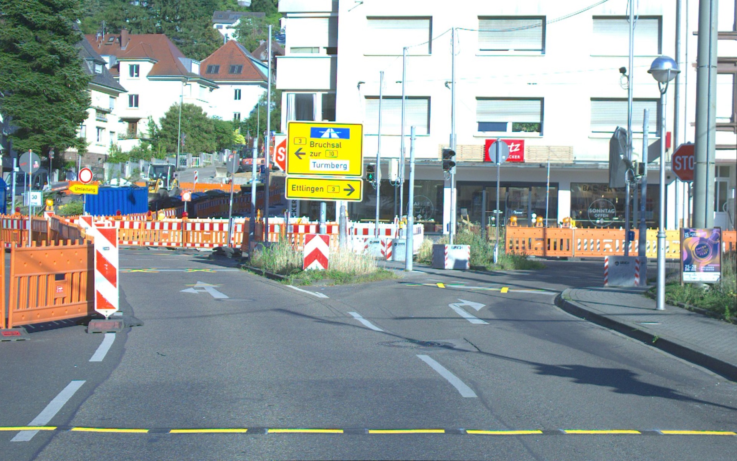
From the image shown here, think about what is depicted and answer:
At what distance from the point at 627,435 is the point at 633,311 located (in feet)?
34.4

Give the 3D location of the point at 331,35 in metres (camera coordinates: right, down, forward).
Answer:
(-1.32, -7.33, 50.88)

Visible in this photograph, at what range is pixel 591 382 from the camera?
1193 centimetres

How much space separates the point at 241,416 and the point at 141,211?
4911 cm

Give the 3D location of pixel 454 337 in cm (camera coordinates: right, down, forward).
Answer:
(107, 135, 1597)

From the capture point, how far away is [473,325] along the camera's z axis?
17623 mm

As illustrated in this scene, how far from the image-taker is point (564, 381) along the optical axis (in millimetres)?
11871

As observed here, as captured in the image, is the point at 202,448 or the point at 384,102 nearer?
the point at 202,448

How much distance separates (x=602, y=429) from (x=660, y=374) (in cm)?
356

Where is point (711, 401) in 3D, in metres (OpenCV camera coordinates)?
(2.88, 1.45, 10.99)

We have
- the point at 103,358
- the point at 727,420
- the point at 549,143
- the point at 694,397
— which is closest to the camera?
the point at 727,420

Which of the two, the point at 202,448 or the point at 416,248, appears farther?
the point at 416,248

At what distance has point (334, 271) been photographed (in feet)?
88.4

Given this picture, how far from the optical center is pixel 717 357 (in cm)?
1351

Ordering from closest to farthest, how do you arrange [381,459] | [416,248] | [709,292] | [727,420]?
[381,459] < [727,420] < [709,292] < [416,248]

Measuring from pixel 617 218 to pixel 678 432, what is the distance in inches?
1549

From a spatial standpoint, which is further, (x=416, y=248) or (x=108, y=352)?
(x=416, y=248)

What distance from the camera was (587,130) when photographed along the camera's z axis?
4810cm

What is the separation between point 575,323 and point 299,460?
1113cm

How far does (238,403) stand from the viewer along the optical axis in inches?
412

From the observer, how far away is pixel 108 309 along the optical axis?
1650 cm

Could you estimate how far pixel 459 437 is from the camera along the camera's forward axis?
29.4 ft

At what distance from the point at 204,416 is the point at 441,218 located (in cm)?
4013
